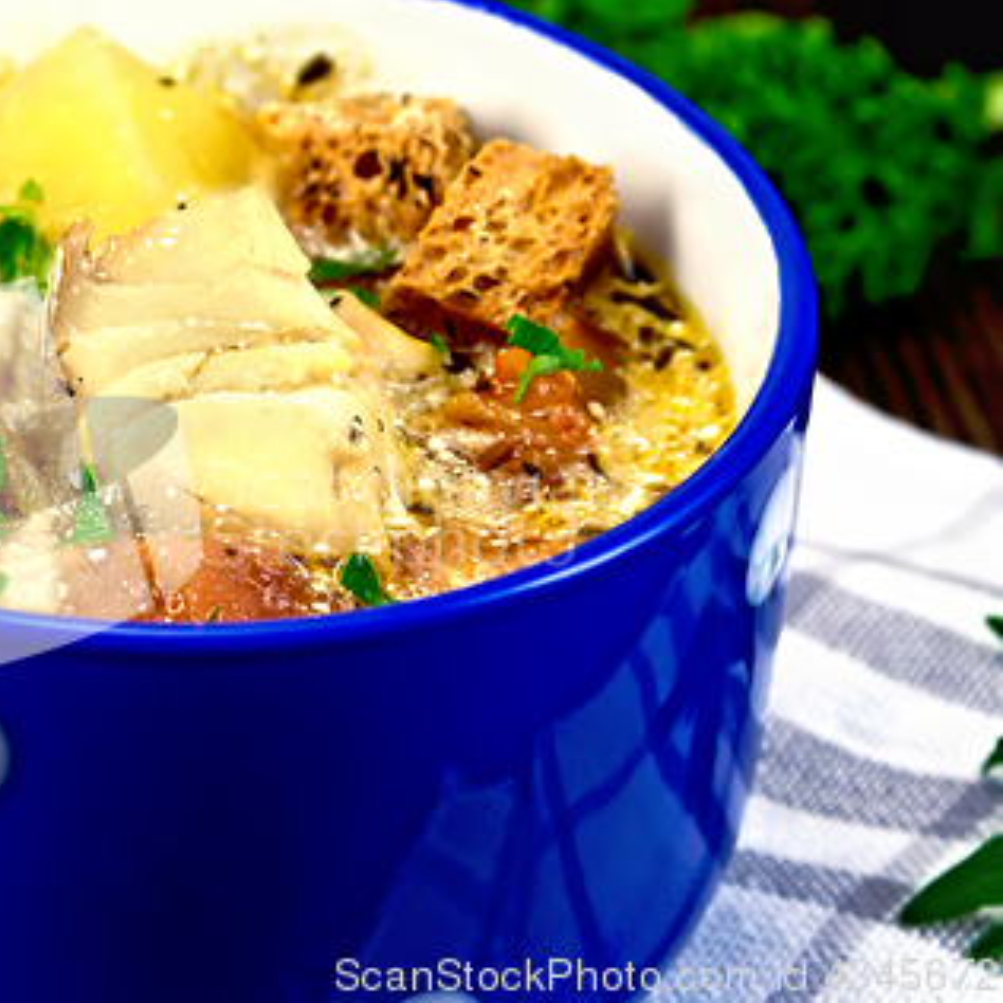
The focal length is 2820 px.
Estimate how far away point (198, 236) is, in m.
0.269
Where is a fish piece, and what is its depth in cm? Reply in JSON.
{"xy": [236, 369], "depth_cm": 25.8}
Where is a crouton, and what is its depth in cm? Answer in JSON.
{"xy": [506, 239], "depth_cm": 28.7}
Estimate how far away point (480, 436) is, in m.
0.269
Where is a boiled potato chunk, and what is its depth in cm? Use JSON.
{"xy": [84, 144], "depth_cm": 30.4}
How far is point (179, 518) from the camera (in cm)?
24.5
